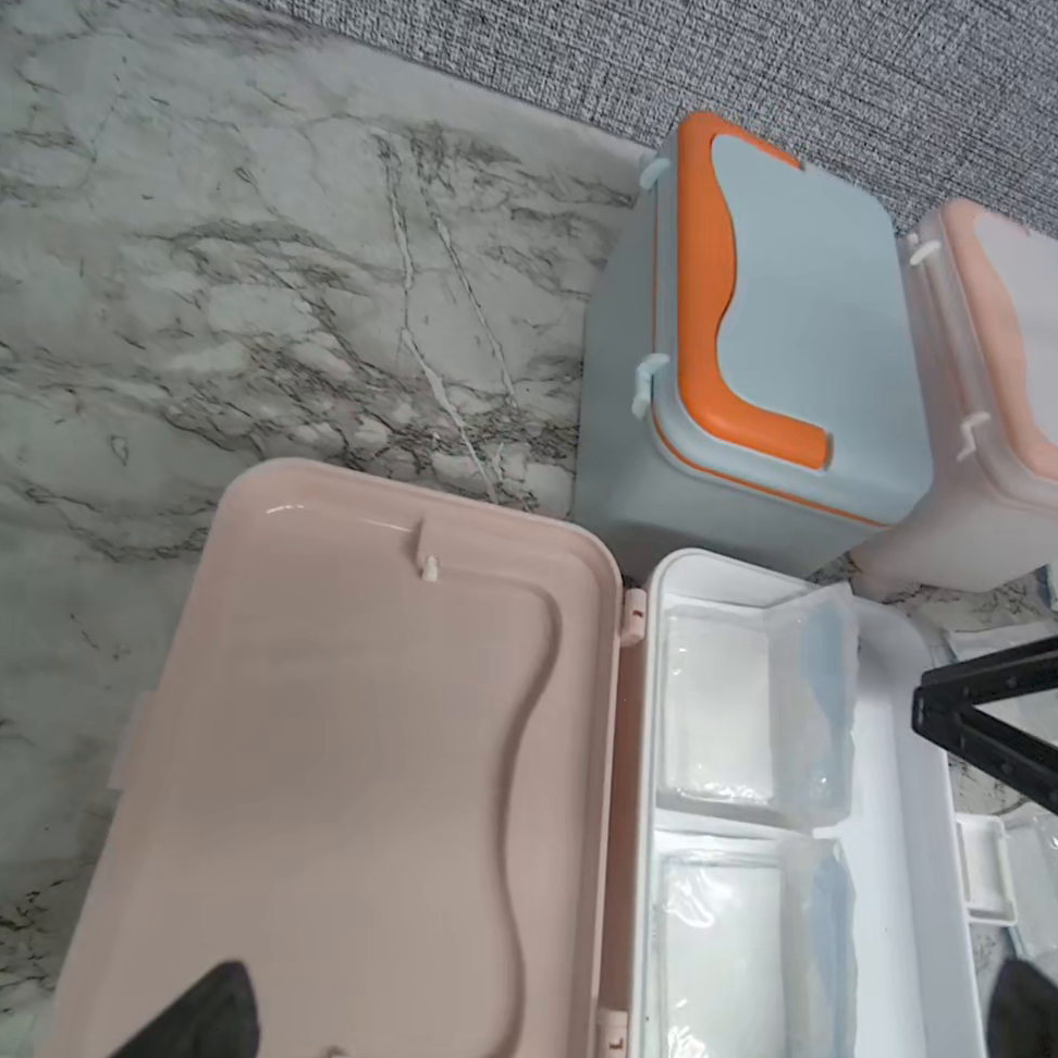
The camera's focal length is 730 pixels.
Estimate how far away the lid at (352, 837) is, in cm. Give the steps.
Physical span ≈ 16.2 cm
Opposite edges: (127, 783), (600, 897)
Span in the image = sqrt((600 - 127)^2 + (897 - 783)^2) = 487 px
Distance = focal length * physical span / span in the image = 730 * 16.2 / 487 = 24.3 cm
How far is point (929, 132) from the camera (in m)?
0.699
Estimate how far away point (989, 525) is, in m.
0.467
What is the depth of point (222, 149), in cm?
44.7
